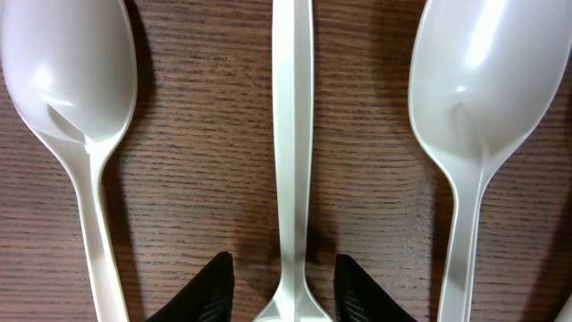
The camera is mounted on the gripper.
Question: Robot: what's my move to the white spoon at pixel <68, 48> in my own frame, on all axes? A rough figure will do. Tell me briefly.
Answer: Roughly 6 centimetres left, 7 centimetres up and 1 centimetre forward.

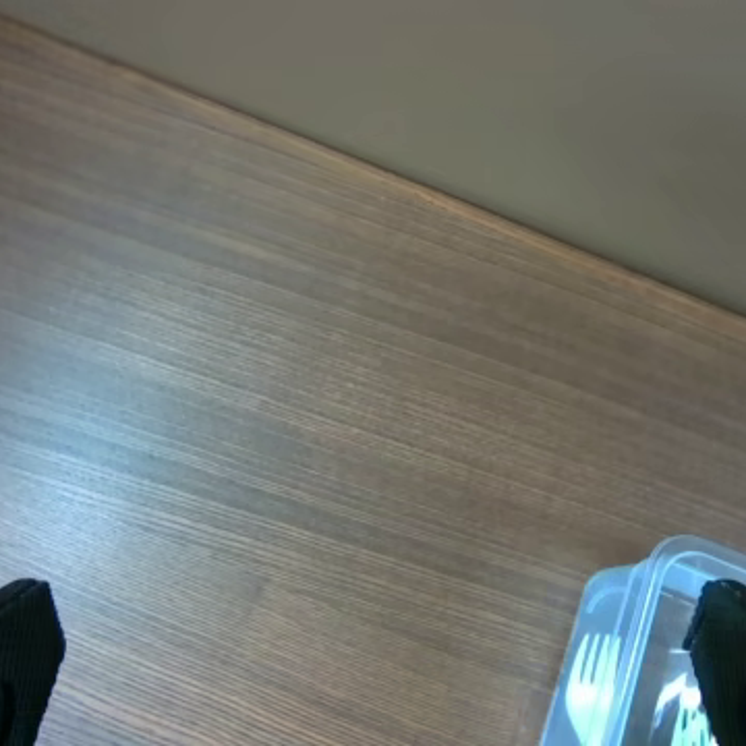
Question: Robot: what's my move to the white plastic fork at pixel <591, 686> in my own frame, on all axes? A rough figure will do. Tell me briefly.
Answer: Roughly 12 centimetres right, 26 centimetres down and 20 centimetres forward.

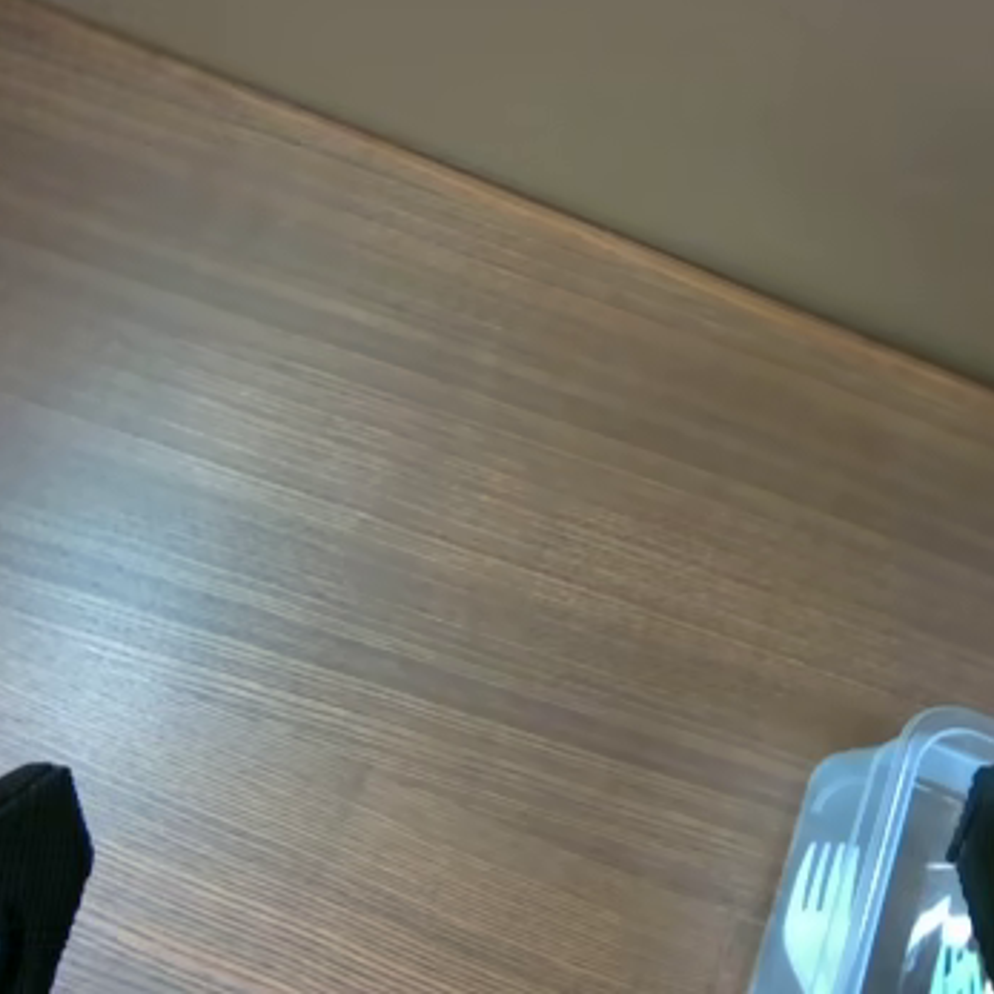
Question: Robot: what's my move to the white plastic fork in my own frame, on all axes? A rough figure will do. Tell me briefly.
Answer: Roughly 12 centimetres right, 26 centimetres down and 20 centimetres forward.

